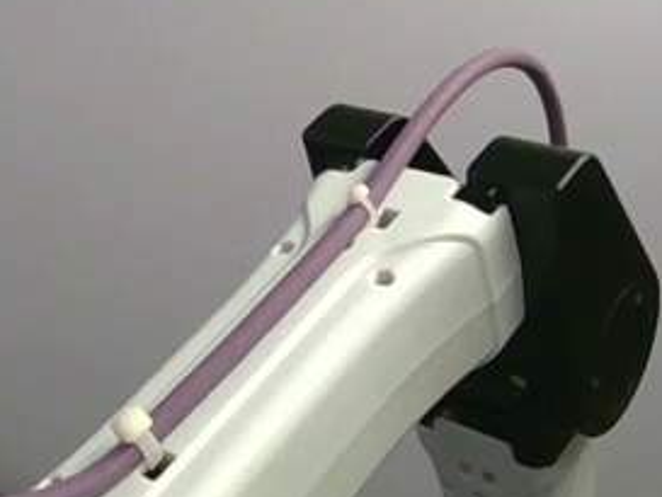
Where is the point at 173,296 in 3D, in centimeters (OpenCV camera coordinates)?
(-13.9, 4.3, 92.7)

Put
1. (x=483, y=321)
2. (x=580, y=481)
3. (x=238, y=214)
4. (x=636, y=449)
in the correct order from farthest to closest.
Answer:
1. (x=238, y=214)
2. (x=636, y=449)
3. (x=580, y=481)
4. (x=483, y=321)

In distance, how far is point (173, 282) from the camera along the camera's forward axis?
93.0 centimetres

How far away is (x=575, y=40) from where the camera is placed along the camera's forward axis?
81.1 cm

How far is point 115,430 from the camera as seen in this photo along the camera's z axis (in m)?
0.247

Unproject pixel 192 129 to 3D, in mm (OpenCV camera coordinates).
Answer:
(-119, -101, 904)

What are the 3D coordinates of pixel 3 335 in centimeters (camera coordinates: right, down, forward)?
(-30.6, 8.2, 97.8)

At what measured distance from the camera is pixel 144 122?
3.002 ft

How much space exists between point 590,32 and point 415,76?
0.138 meters

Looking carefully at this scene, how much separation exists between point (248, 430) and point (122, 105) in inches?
28.03

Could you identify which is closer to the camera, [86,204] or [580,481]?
[580,481]

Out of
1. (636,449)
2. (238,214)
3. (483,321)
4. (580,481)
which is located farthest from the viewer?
(238,214)

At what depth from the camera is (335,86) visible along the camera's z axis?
865 mm

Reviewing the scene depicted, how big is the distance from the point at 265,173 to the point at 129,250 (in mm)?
145

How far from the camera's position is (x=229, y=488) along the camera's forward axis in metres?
0.237

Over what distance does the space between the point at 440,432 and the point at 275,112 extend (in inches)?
21.19

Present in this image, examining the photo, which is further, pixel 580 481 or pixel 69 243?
pixel 69 243

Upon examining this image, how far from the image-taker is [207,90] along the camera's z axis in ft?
2.940

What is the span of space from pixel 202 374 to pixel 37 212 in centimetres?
73.6

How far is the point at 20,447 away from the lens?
38.84 inches

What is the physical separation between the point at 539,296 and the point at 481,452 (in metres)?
0.091

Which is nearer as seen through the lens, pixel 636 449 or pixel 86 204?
pixel 636 449

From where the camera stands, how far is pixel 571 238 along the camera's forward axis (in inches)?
11.74
